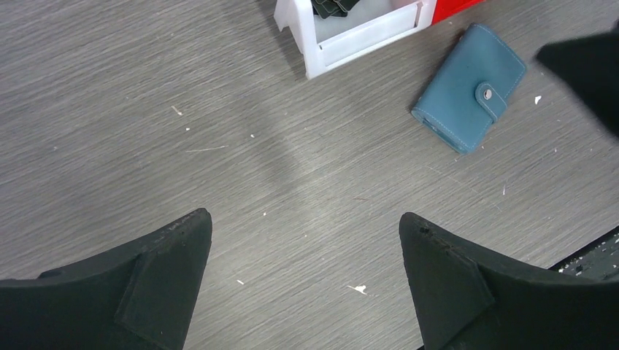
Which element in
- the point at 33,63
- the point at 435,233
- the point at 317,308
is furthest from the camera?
the point at 317,308

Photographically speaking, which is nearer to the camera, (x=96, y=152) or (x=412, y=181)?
(x=96, y=152)

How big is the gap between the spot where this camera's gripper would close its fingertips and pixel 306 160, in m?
0.151

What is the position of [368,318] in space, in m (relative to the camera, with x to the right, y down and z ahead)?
(0.063, 0.148, 0.329)

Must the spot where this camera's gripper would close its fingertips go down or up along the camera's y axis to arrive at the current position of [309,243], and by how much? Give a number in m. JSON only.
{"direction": "down", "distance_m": 0.047}

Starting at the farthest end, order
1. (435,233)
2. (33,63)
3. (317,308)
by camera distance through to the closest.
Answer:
1. (317,308)
2. (33,63)
3. (435,233)

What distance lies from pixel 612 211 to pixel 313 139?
380mm

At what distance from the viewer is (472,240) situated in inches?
13.53

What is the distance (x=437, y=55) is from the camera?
0.310 metres

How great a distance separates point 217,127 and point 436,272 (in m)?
0.226

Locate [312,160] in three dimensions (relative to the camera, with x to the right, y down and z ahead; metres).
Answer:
(0.003, -0.016, 0.298)

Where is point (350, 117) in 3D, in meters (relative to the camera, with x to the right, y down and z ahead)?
(0.039, -0.057, 0.300)

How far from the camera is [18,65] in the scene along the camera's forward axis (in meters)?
0.243

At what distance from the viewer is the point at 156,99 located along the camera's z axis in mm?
265

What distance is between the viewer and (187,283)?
0.389 feet

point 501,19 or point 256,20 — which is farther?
point 501,19

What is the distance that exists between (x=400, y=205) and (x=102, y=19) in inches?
12.22

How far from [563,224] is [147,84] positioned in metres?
0.465

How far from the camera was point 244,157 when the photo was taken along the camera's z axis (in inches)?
11.22

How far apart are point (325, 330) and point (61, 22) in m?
0.358

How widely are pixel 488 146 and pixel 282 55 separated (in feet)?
0.769

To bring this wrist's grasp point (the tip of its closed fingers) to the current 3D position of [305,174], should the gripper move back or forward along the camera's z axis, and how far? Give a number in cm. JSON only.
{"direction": "forward", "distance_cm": 14.8}

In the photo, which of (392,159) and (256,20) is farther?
(392,159)

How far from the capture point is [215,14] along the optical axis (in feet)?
0.875

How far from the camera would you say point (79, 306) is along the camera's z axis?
6.3cm

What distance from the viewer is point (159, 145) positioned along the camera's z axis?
270mm

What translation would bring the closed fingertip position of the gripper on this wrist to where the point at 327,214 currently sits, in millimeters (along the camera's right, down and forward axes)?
(20, 18, 157)
